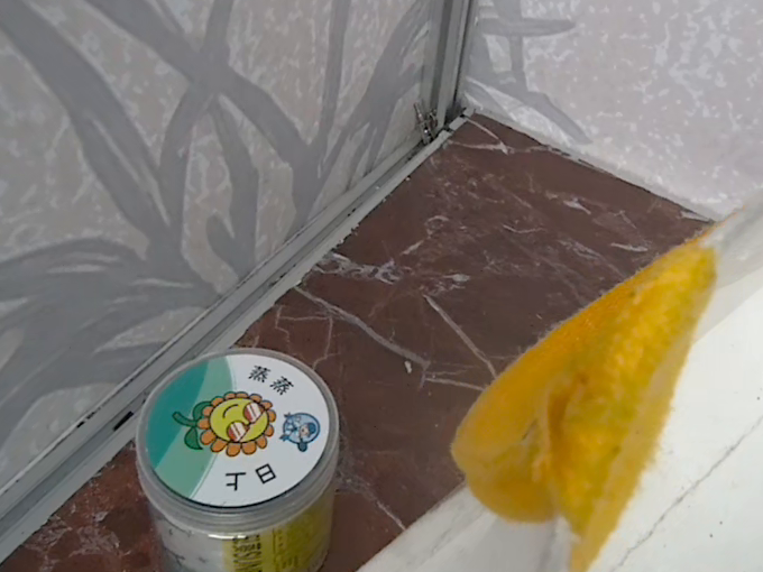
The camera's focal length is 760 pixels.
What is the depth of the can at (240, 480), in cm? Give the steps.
Real span ≈ 7.5 cm
Edge pixels: (150, 501), (339, 459)
Apparent span = √((339 − 150)² + (501 − 459)²) = 194 px
Depth = focal length × real span / apparent span = 760 × 7.5 / 194 = 29.4 cm
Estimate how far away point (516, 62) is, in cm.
69.2
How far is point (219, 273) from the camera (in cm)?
53.2
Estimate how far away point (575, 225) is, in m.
0.607
